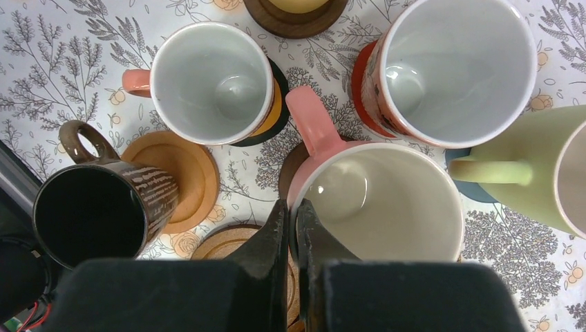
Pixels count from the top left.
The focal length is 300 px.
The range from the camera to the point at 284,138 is 26.1 cm.
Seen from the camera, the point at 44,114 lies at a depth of 25.6 cm.
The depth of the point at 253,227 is 26.2 cm.
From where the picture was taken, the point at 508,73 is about 16.2 cm away.
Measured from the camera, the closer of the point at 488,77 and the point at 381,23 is the point at 488,77.
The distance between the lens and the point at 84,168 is 17.4 cm.
